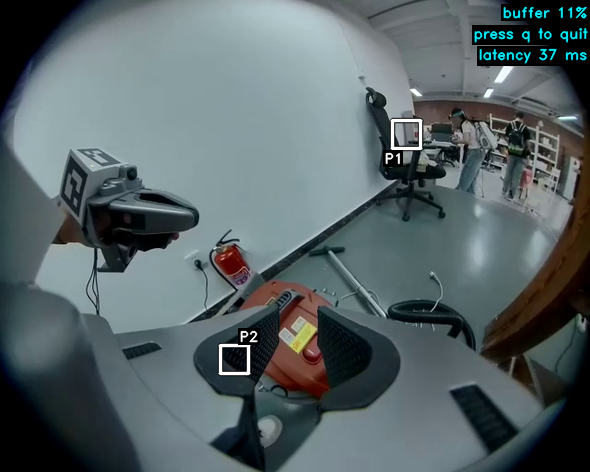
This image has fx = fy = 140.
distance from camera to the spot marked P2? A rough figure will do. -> approximately 57mm
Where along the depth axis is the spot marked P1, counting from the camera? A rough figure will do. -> approximately 1423mm
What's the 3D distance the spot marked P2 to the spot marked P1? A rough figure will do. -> approximately 2643mm
